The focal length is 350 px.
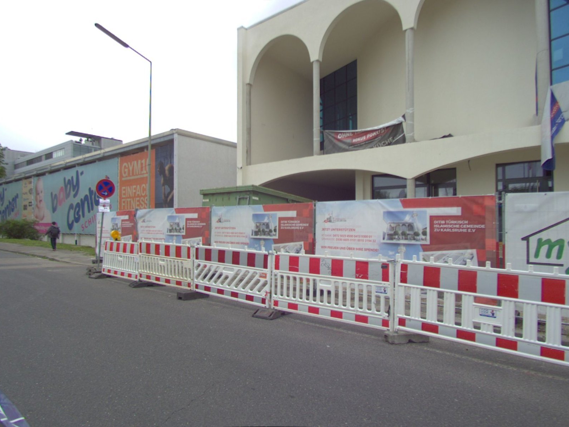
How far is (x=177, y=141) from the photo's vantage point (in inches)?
874

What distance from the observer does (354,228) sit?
23.6ft

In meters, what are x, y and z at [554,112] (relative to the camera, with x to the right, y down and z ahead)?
(8.30, -3.03, 11.26)

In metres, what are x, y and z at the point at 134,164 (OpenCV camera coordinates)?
(-11.08, -3.54, 25.69)

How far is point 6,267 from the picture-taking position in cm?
1263

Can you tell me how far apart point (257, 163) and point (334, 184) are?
690 cm

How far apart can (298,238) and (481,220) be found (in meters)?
3.62

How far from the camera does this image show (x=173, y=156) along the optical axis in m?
22.3

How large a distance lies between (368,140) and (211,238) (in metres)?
8.37

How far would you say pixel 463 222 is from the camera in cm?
589

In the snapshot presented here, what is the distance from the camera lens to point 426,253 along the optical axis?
6270 millimetres

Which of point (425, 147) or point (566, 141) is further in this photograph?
point (425, 147)

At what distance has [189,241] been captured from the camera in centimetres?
1036

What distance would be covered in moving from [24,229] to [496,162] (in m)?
36.9

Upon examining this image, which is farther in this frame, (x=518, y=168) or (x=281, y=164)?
(x=281, y=164)

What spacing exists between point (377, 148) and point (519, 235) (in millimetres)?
9477

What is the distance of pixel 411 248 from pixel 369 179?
1035 centimetres

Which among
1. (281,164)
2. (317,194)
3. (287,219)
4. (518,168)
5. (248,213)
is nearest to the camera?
(287,219)

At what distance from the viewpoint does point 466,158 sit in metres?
12.7

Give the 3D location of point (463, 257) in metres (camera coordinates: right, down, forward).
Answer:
(2.91, 0.70, 5.91)

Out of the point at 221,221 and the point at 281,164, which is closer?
the point at 221,221

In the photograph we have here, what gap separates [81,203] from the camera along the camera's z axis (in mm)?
30853

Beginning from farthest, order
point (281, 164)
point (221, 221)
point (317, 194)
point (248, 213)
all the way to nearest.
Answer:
point (317, 194) → point (281, 164) → point (221, 221) → point (248, 213)
